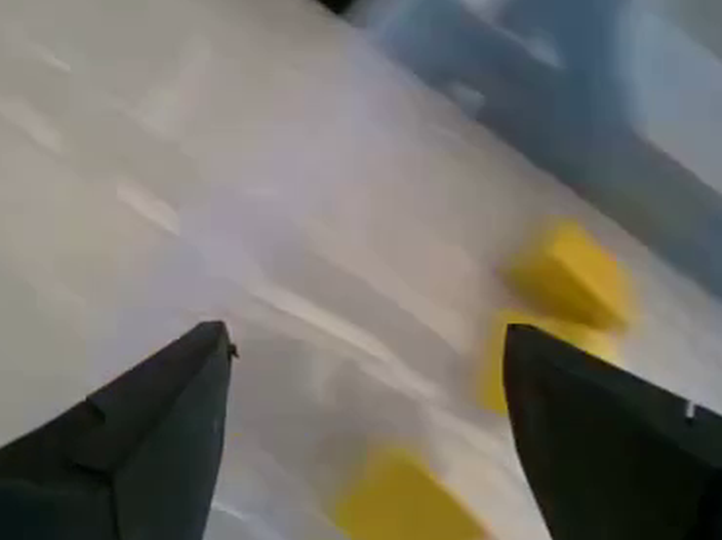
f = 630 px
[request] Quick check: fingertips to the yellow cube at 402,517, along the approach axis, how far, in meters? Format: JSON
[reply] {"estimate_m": 0.043}
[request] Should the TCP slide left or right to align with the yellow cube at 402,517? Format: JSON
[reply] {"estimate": "right"}
